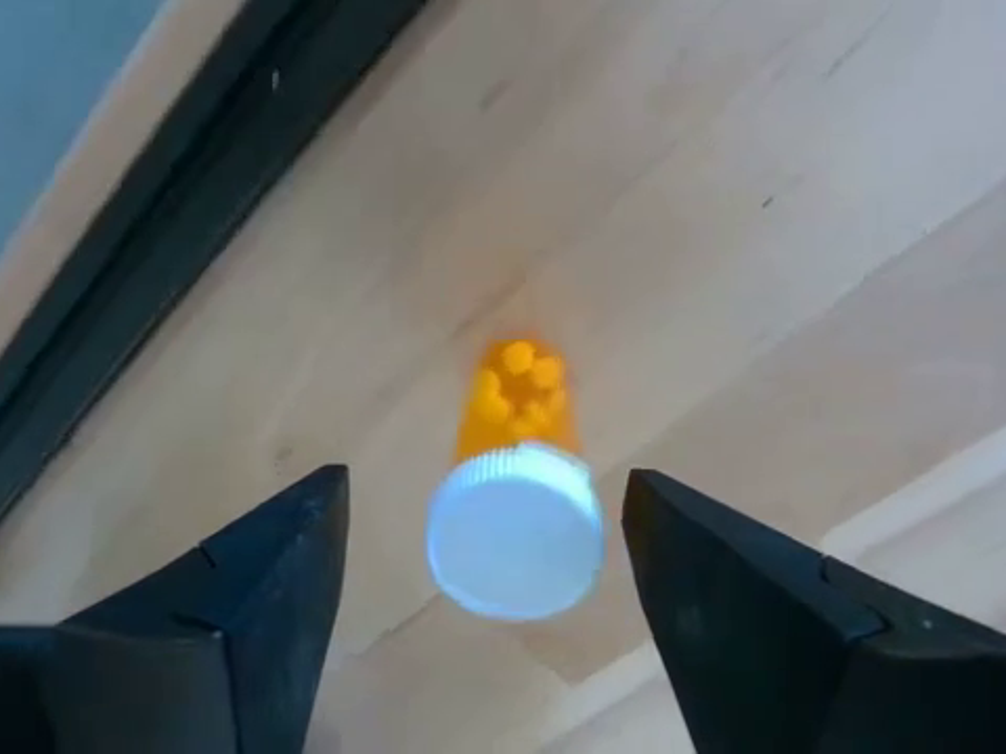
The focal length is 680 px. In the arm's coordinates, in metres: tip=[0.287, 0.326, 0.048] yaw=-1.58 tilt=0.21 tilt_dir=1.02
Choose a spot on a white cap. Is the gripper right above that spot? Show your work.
White cap: pixel (514, 516)
Where the gripper would land: (491, 500)
Error right in the image ~ 0.004 m
Error up in the image ~ 0.003 m
Image right, in the arm's axes = (cos(yaw), sin(yaw)) = (cos(-1.58), sin(-1.58)) = (-0.009, -1.000)
Image up, in the arm's axes = (-sin(yaw), cos(yaw)) = (1.000, -0.009)
Move = error right * image right + error up * image up = 0.004 * (-0.009, -1.000) + 0.003 * (1.000, -0.009) = (0.003, -0.004) m
Target = tip + move = (0.287, 0.326) + (0.003, -0.004) = (0.290, 0.322) m
Distance to move = sqrt(0.003**2 + (-0.004)**2) = 0.005 m
Lined up (within 0.02 m)? 0.005 < 0.02, so yes
